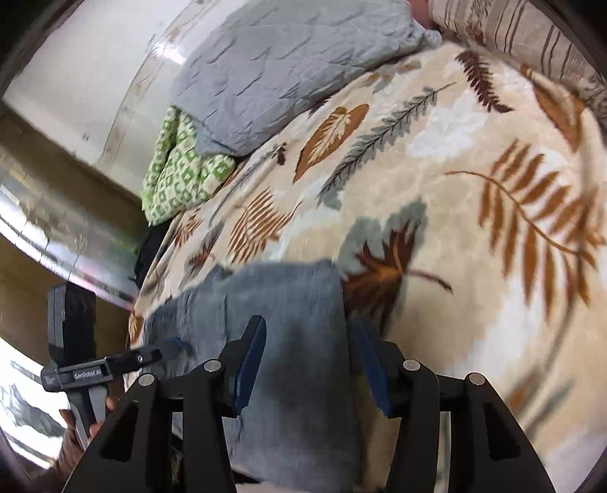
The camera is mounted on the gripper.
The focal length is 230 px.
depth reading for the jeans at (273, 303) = 18.3 cm
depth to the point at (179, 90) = 42.2 cm
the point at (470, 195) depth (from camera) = 14.9 cm
